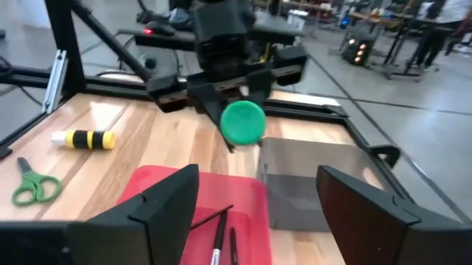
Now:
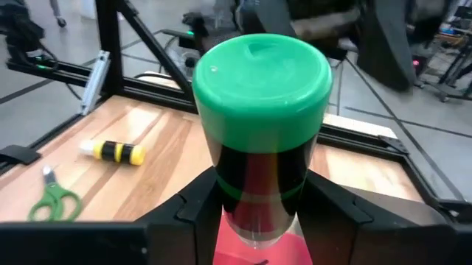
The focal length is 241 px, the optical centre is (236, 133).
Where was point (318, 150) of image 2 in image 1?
[273, 122]
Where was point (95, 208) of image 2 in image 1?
[76, 186]
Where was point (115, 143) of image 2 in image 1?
[86, 132]
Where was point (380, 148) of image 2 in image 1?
[325, 114]
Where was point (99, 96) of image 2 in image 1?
[61, 95]
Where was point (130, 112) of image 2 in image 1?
[96, 106]
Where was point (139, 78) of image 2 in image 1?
[101, 76]
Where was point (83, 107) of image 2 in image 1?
[47, 106]
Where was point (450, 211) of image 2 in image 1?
[379, 155]
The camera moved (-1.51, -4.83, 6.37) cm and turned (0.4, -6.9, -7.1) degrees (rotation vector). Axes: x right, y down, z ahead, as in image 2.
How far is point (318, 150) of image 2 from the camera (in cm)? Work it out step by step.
Match in image 1: (273, 122)
Lens distortion: small
Corrected for the turn = (273, 122) rotated by (-0.4, 6.9, 7.1) degrees = (304, 130)
Disparity in y = 130 - 150 = -20 px
Pixels from centre = 130 - 133 = -3 px
Depth = (focal length * move down - pixels from centre * move ahead) / disparity = (241 * (-4.83) - (-3) * 6.37) / (-20) = (-1164.03 - (-19.11)) / (-20) = -1144.92 / (-20) = 57.2 cm
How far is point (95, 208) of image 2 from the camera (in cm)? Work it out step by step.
Match in image 1: (76, 186)
Lens distortion: small
Corrected for the turn = (76, 186) rotated by (-0.4, 6.9, 7.1) degrees = (110, 167)
Disparity in y = 167 - 208 = -41 px
Pixels from centre = 167 - 133 = 34 px
Depth = (focal length * move down - pixels from centre * move ahead) / disparity = (241 * (-4.83) - 34 * 6.37) / (-41) = (-1164.03 - 216.58) / (-41) = -1380.61 / (-41) = 33.7 cm
